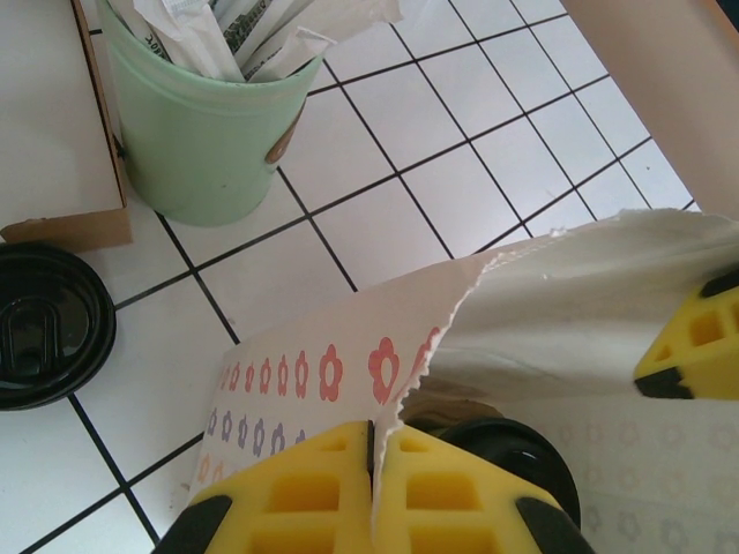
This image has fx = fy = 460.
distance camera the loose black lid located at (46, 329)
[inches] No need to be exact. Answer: 10 in
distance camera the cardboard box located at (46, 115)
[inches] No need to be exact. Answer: 11 in
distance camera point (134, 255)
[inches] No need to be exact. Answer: 12 in
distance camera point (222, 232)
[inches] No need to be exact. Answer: 13 in
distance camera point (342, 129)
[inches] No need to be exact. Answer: 16 in
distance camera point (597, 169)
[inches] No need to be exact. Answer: 21 in
